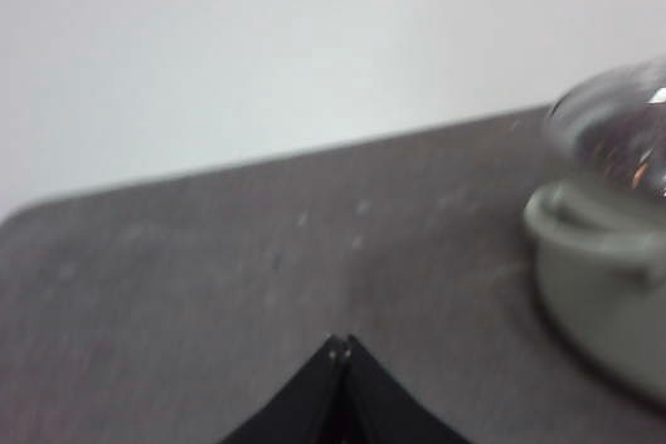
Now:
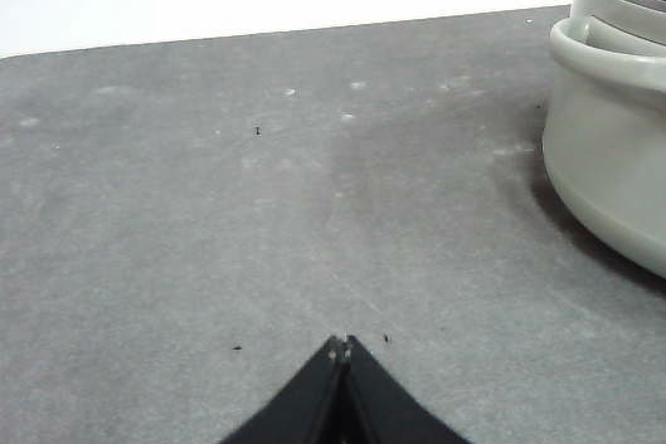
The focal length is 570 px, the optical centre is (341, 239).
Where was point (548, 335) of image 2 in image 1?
out of view
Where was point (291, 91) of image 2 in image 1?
[303, 219]
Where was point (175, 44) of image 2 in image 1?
[193, 175]
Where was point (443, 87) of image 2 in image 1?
[442, 205]
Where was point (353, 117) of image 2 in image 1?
[362, 243]
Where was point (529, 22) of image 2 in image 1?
[514, 126]
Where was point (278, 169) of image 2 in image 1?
[299, 304]
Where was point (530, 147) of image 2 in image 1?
[527, 266]
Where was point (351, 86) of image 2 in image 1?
[358, 209]
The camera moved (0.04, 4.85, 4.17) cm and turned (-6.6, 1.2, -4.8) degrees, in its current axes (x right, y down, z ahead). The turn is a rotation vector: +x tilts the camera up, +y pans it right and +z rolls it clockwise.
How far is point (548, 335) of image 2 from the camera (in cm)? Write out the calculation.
Match in image 1: out of view, so can't triangulate
Depth by eye ≈ 27.3 cm
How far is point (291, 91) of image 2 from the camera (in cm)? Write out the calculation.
Match in image 1: (303, 219)
Lens distortion: small
Without the rotation = (303, 219) rotated by (6.6, -1.2, 4.8) degrees = (295, 149)
Shift in y = 149 − 91 = 58 px
Pixels from centre = 149 − 239 = -90 px
Depth = (focal length × move down − pixels from centre × move ahead) ÷ shift = (570 × 4.85 − (-90) × 4.17) ÷ 58 = (2764.5 − (-375.3)) ÷ 58 = 3139.8 ÷ 58 = 54.1 cm
